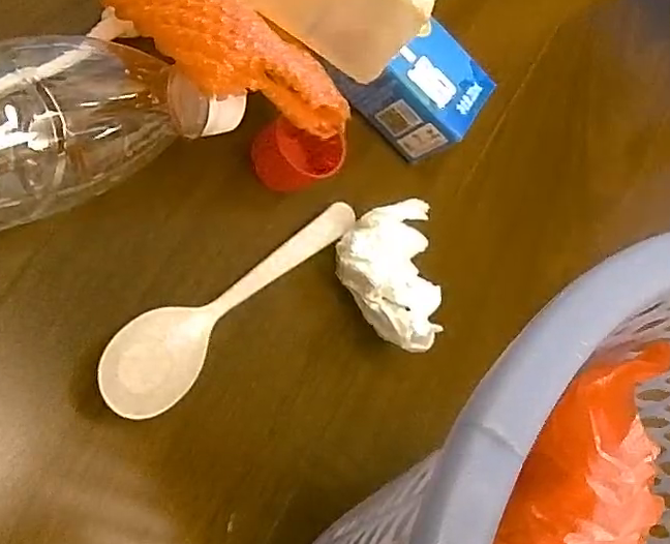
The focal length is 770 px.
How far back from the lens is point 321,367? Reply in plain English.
It's 33.7 cm away.
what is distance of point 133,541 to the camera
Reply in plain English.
Its depth is about 27.0 cm.
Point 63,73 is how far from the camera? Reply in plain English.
I'd say 24.7 cm.
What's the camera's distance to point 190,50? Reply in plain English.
26.2 cm from the camera.
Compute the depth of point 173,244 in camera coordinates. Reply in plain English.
The camera is 31.1 cm from point 173,244.
